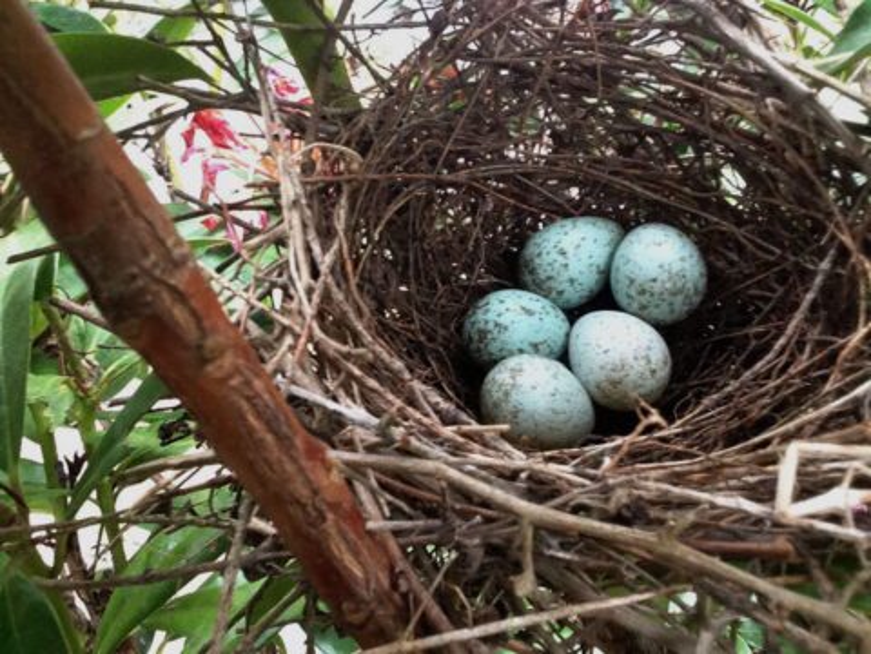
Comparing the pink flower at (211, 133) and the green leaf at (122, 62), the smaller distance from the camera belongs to the green leaf.
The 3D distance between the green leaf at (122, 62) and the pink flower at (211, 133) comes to 10.8 centimetres.
